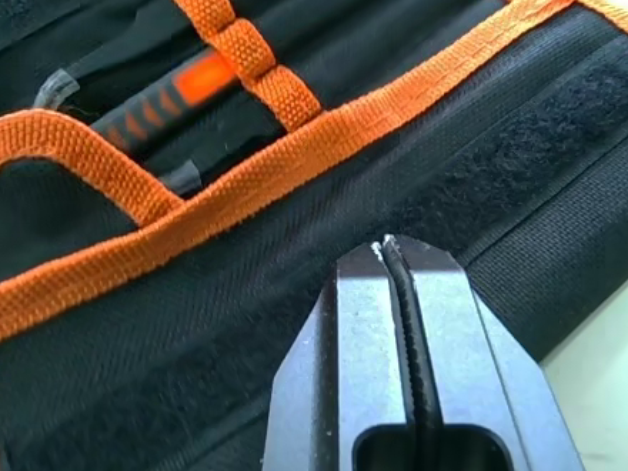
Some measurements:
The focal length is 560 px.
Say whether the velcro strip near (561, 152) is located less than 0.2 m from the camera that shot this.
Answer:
Yes
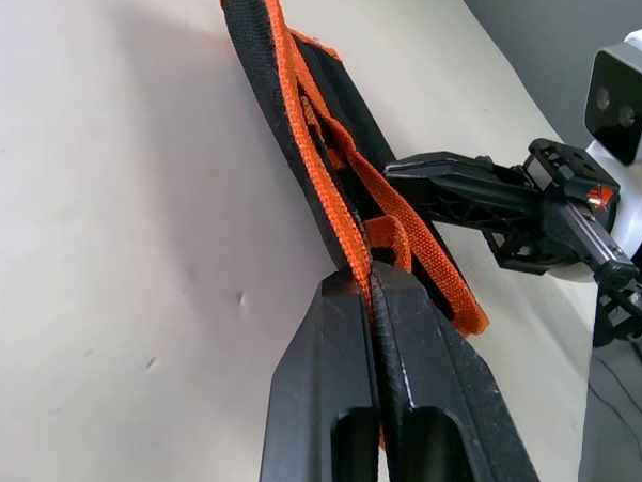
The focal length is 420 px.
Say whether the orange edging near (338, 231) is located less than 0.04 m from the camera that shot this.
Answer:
No
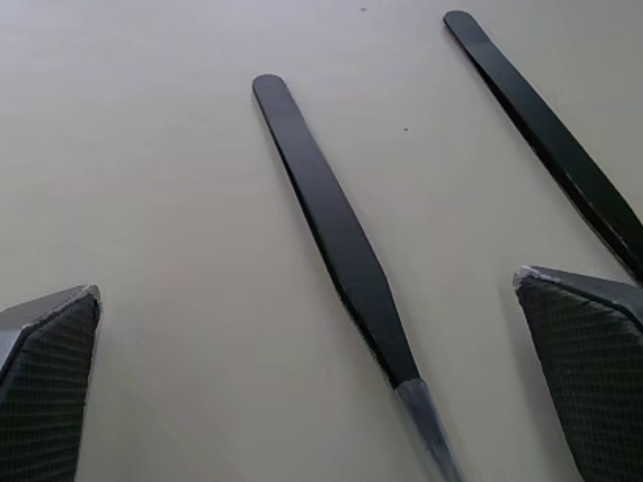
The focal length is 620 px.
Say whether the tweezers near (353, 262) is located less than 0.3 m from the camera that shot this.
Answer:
Yes
